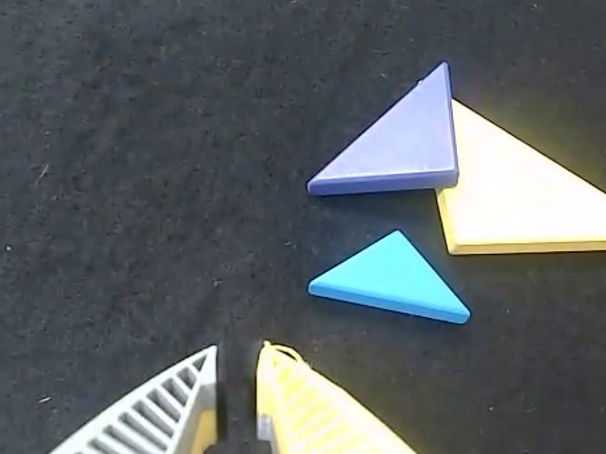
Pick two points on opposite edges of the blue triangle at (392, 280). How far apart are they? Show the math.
Physical size ≈ 2.5 cm
Endpoints: (387, 309), (402, 233)
Apparent size = √((402 - 387)² + (309 - 233)²) = 77 px
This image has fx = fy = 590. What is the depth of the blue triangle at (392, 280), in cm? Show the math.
Distance = focal length × physical size / apparent size = 590 × 2.5 / 77 = 19.2 cm
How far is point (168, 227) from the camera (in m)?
0.200
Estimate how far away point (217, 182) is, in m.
0.207
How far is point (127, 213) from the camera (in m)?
0.202
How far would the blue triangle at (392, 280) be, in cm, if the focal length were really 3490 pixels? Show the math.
Distance = focal length × physical size / apparent size = 3490 × 2.5 / 77 = 113.3 cm
